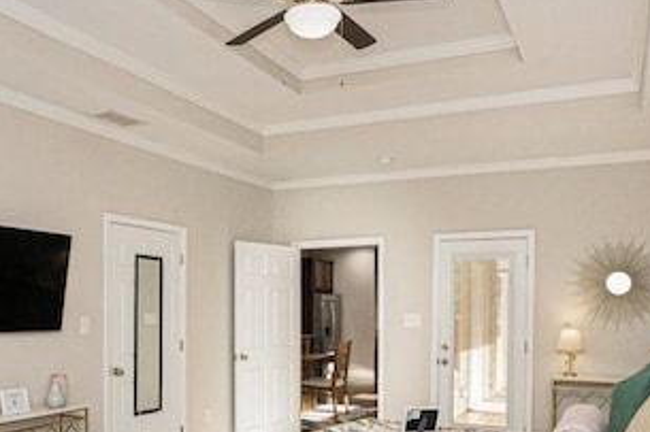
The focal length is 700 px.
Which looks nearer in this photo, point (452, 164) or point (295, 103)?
point (295, 103)

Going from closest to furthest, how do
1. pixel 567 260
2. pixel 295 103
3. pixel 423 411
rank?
pixel 423 411
pixel 295 103
pixel 567 260

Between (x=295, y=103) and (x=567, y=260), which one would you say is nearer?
(x=295, y=103)

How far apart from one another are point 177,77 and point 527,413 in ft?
12.8

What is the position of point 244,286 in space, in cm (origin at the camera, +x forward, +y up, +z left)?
(626, -64, 74)

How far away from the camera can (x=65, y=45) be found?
3.79m

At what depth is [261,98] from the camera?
4.85m

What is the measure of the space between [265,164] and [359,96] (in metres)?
1.61

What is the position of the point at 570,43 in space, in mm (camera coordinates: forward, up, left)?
(3952, 880, -1270)

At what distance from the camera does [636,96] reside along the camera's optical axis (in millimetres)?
4579

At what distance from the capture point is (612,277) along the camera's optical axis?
5.77 meters

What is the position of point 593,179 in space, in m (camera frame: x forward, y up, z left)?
(5.99, 0.26, -2.16)

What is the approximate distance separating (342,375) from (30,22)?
6447 mm

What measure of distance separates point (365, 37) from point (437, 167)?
3.18m

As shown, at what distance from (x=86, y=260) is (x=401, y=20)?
252cm

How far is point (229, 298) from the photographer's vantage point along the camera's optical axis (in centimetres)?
625

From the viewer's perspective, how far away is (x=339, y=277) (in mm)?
10750

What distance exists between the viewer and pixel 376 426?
3.56m

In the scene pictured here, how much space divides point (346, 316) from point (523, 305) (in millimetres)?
4821

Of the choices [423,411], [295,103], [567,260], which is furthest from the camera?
[567,260]

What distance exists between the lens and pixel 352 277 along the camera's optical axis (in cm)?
1070

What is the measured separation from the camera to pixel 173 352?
5492 millimetres
